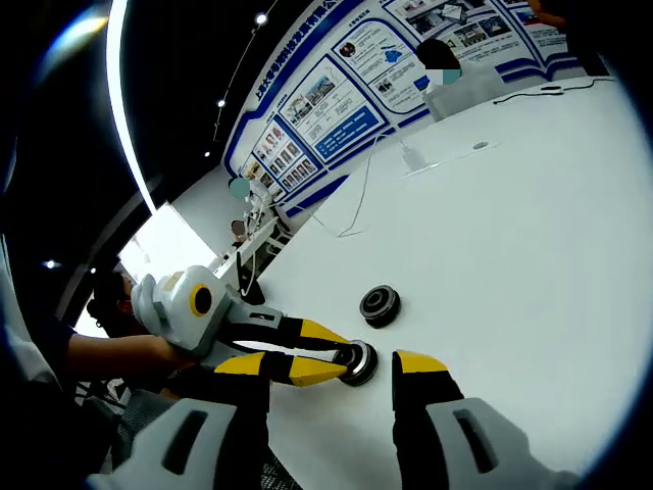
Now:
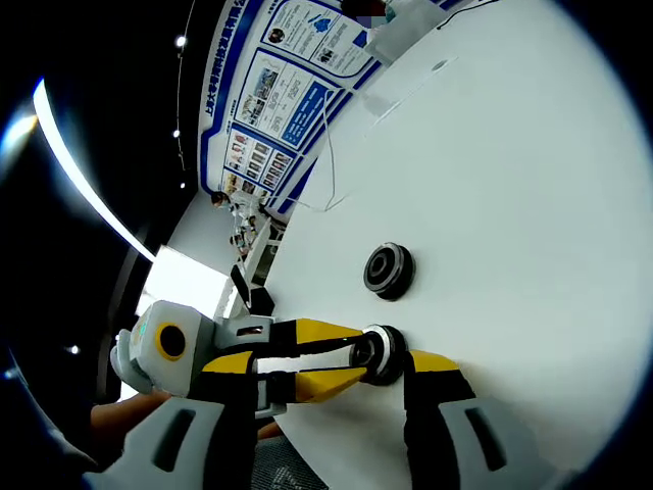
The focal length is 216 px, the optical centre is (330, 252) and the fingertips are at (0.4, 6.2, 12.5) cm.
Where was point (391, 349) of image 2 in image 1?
[367, 360]
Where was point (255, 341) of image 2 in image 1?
[265, 325]
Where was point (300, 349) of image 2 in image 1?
[303, 341]
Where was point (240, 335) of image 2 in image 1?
[252, 317]
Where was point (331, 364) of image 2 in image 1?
[319, 357]
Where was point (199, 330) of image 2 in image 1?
[221, 300]
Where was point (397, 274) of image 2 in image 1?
[386, 310]
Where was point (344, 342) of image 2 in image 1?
[333, 346]
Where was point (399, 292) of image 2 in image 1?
[383, 323]
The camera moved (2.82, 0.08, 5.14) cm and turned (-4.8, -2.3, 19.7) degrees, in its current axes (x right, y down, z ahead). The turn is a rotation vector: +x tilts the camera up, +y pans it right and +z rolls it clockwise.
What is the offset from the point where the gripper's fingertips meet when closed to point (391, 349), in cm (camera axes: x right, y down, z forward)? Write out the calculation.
In image 1: (367, 360)
Lens distortion: too large to triangulate
Depth by eye ≈ 11.9 cm
Right of the camera ≈ 3.7 cm
Down from the camera ≈ 5.9 cm
From the fingertips = (right, down, depth) - fingertips = (3.7, 5.9, 11.9) - (0.4, 6.2, 12.5) = (3.3, -0.3, -0.6) cm
Between the fingers? maybe
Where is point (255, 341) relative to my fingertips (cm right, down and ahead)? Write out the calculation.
In image 1: (265, 325)
Lens distortion: too large to triangulate
Depth by eye ≈ 14.7 cm
Right of the camera ≈ -5.7 cm
Down from the camera ≈ 6.7 cm
From the fingertips = (right, down, depth) - fingertips = (-5.7, 6.7, 14.7) - (0.4, 6.2, 12.5) = (-6.1, 0.5, 2.2) cm
Between the fingers? no
